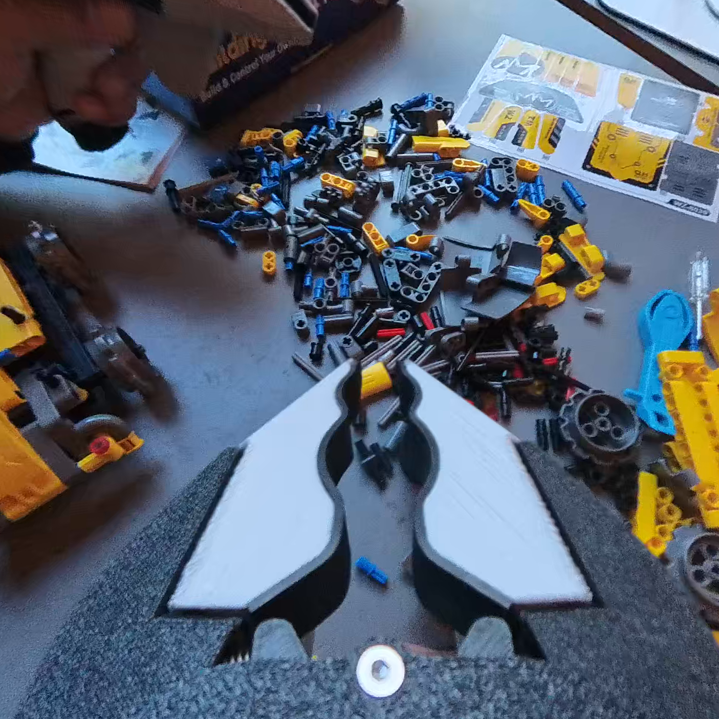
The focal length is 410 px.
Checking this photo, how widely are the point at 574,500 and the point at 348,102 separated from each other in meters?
0.339

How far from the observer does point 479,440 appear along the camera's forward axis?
0.311 feet

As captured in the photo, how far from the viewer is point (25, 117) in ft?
0.819

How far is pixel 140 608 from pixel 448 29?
44.8 cm

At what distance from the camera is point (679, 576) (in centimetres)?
15.8

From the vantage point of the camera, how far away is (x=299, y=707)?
0.044 meters

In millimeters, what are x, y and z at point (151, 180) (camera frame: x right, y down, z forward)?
(-136, -115, 301)

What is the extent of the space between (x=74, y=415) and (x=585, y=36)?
1.519ft

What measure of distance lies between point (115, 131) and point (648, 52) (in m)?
0.402

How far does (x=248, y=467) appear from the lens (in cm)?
8.8

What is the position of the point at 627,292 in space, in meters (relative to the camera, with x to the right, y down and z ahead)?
(0.162, -0.038, 0.244)

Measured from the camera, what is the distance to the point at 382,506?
194 millimetres

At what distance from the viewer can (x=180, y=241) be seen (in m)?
0.278

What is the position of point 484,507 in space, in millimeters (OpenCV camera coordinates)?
(25, 29, 75)

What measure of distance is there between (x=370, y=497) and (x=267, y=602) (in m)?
0.141

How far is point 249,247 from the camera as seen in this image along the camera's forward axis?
27.4 cm

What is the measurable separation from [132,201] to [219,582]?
0.297 metres

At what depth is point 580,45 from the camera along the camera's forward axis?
35.6cm
